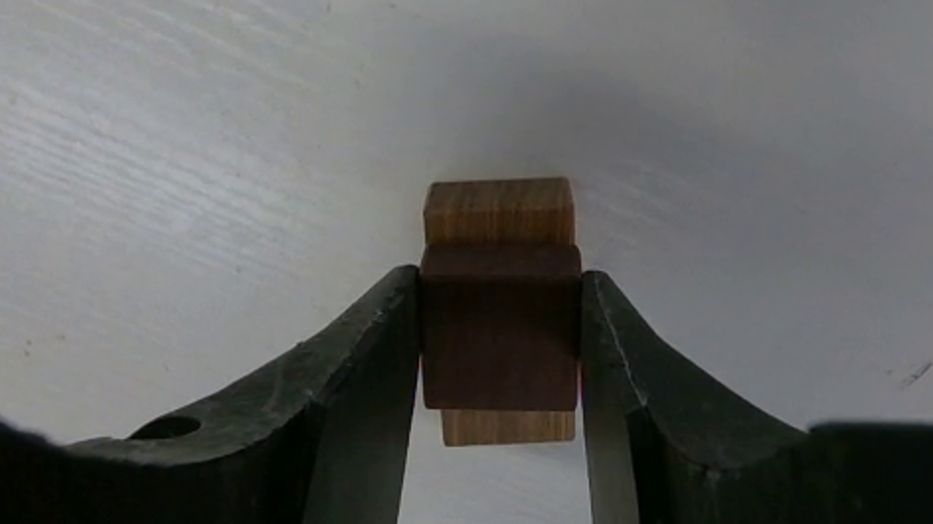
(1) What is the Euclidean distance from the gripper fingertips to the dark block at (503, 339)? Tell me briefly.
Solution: Close to 1.4 centimetres.
